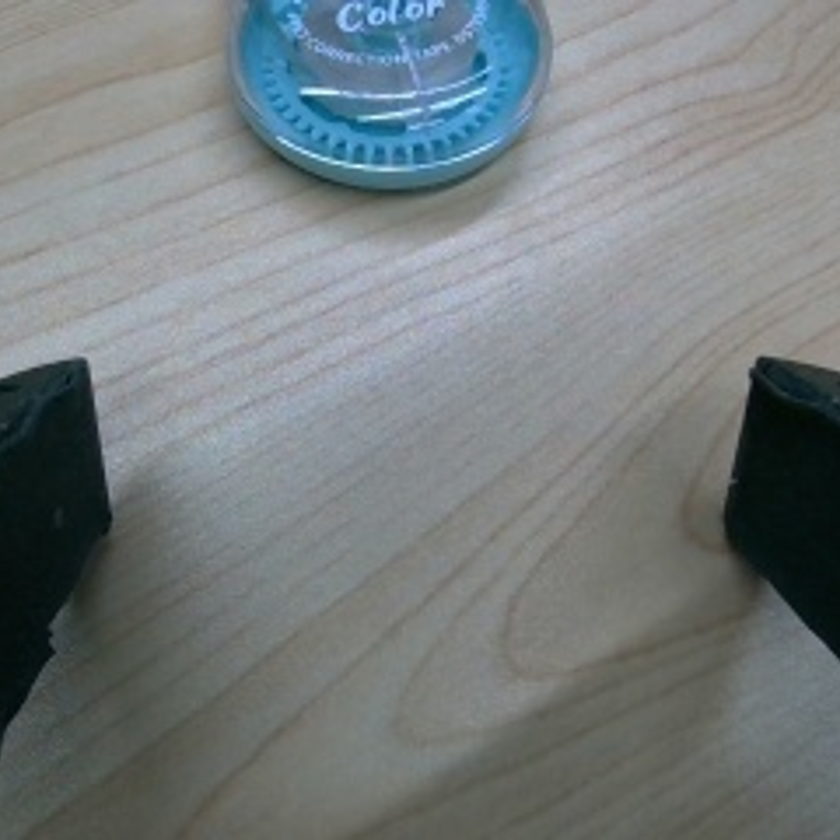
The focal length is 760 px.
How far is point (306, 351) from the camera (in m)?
0.112
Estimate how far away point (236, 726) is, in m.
0.091
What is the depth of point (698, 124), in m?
0.131
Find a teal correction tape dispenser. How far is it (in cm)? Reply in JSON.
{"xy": [390, 85], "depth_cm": 11.4}
